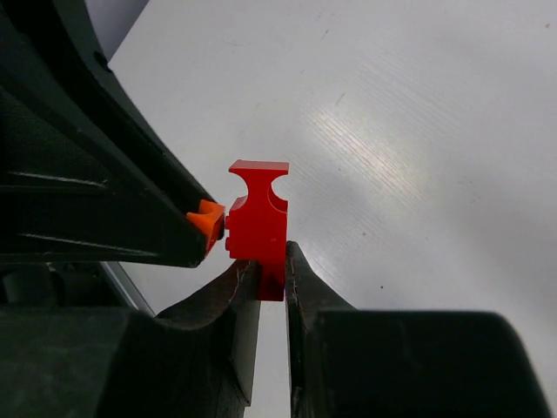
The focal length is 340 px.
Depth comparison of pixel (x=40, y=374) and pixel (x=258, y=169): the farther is pixel (x=258, y=169).
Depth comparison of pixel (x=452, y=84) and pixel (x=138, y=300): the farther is pixel (x=138, y=300).
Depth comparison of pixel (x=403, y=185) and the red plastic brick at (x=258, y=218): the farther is pixel (x=403, y=185).
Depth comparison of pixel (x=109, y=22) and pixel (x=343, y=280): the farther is pixel (x=109, y=22).
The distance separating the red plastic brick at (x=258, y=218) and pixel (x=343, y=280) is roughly 28 cm.
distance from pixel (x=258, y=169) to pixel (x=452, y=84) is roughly 32 cm
